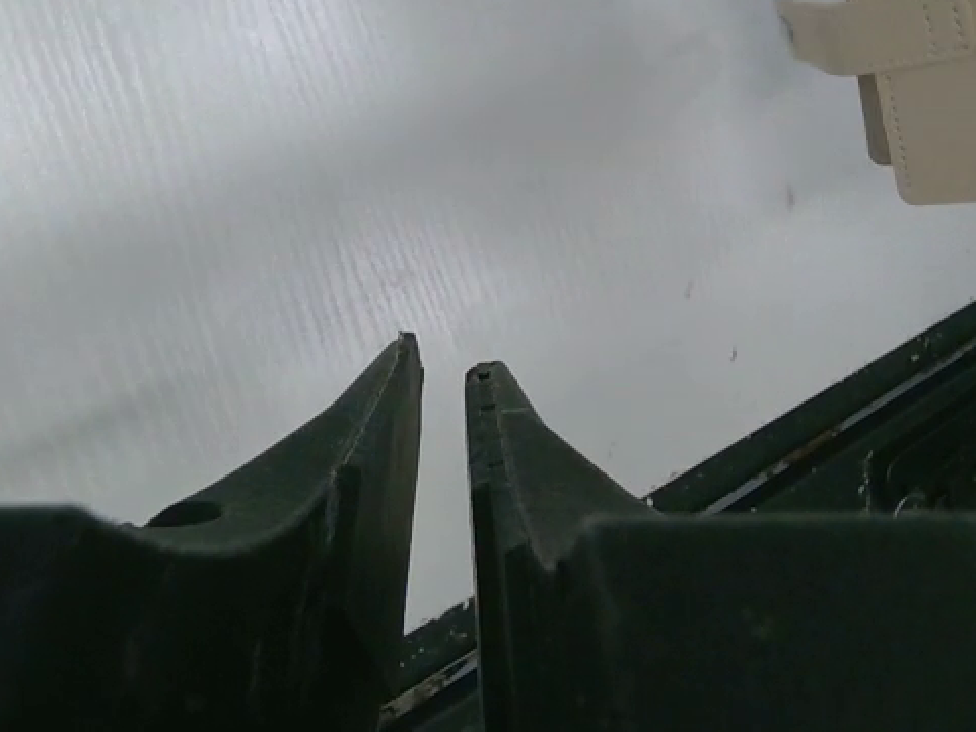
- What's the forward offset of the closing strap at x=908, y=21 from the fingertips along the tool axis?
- approx. 0.106 metres
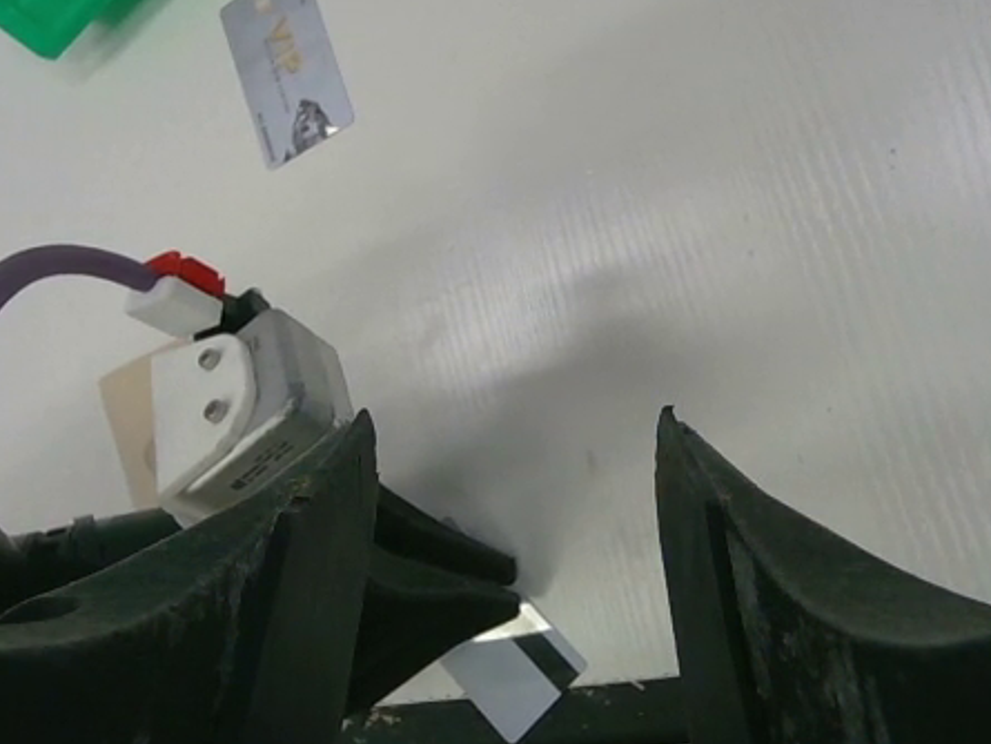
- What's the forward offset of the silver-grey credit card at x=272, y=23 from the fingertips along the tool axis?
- approx. 0.287 metres
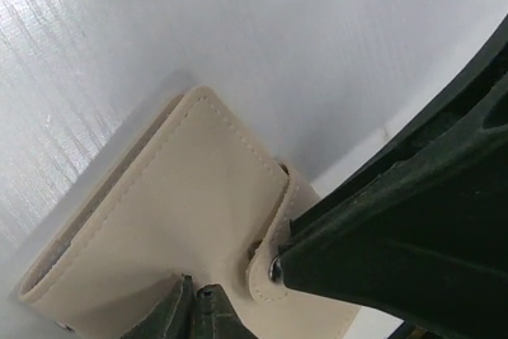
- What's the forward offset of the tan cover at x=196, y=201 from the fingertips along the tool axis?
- approx. 0.020 metres
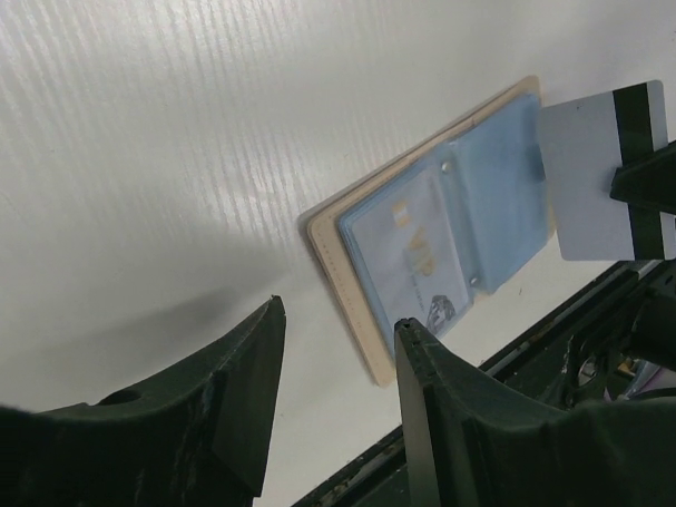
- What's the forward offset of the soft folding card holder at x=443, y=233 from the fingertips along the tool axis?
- approx. 0.076 metres
